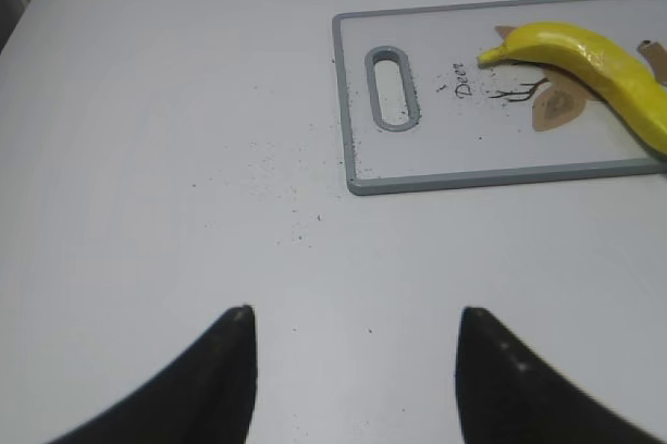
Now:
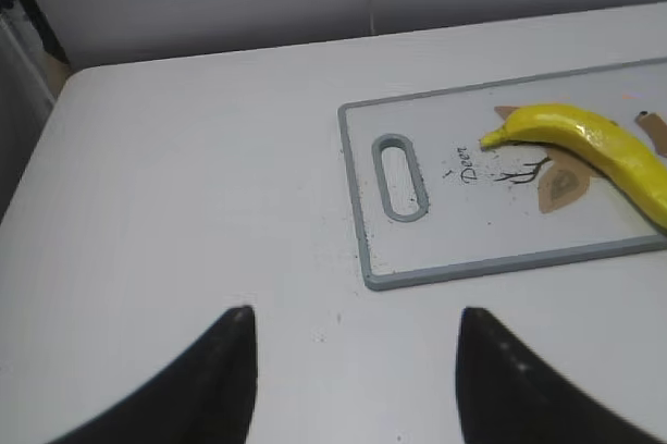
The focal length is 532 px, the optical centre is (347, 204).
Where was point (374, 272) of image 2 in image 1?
[359, 176]
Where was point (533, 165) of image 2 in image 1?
[530, 85]
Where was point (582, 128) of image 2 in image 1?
[583, 48]
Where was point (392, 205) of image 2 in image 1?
[382, 115]
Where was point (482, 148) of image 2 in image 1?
[479, 65]
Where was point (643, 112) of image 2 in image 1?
[646, 41]
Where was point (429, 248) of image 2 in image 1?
[417, 158]
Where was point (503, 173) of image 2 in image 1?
[498, 91]
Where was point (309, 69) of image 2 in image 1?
out of view
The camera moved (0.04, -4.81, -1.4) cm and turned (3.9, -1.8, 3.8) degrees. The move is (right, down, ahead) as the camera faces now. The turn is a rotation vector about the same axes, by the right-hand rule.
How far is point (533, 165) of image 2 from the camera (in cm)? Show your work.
In image 1: (530, 85)
Lens distortion: small
Corrected for the turn = (530, 85) rotated by (-3.9, 1.8, -3.8) degrees = (539, 109)
Disparity in y = 109 - 165 = -56 px
Pixels from centre = 109 - 204 = -95 px
Depth = (focal length × move down - pixels from centre × move ahead) / disparity = (532 × (-4.81) - (-95) × (-1.4)) / (-56) = (-2558.92 - 133) / (-56) = -2691.92 / (-56) = 48.1 cm
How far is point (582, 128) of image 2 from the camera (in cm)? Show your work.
In image 1: (583, 48)
Lens distortion: small
Corrected for the turn = (583, 48) rotated by (-3.9, 1.8, -3.8) degrees = (589, 69)
Disparity in y = 69 - 128 = -59 px
Pixels from centre = 69 - 204 = -135 px
Depth = (focal length × move down - pixels from centre × move ahead) / disparity = (532 × (-4.81) - (-135) × (-1.4)) / (-59) = (-2558.92 - 189) / (-59) = -2747.92 / (-59) = 46.6 cm
